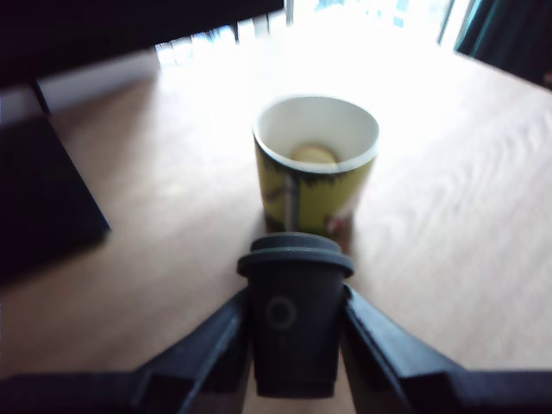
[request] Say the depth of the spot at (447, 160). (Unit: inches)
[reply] 12.5 in
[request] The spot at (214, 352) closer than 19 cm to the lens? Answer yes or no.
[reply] Yes
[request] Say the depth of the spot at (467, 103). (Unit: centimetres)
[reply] 36.5 cm
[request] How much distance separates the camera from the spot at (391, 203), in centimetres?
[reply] 28.8 cm
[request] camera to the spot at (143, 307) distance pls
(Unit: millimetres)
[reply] 234 mm
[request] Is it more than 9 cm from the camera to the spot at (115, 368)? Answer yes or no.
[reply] Yes
